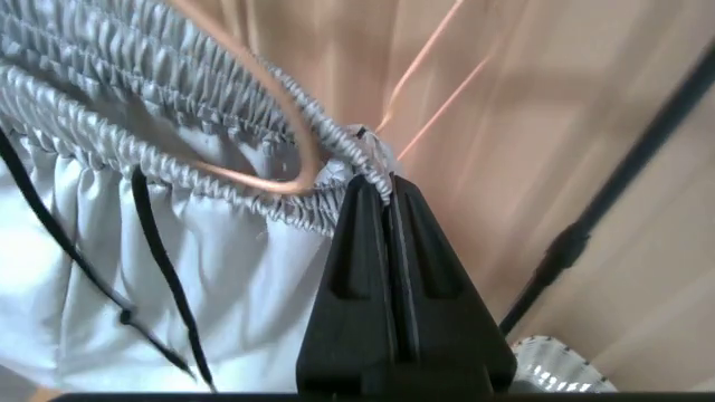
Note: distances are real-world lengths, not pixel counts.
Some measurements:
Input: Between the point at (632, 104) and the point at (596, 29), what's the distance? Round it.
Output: 0.12 metres
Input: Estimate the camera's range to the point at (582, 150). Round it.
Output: 0.54 metres
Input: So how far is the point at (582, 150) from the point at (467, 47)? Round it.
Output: 0.24 metres
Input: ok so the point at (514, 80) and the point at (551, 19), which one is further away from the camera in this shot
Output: the point at (514, 80)
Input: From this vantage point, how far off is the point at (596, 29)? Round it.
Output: 0.42 metres
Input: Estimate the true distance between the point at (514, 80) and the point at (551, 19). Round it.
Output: 0.09 metres
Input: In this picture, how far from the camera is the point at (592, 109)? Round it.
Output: 0.49 metres
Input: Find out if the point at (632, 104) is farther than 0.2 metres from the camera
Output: yep
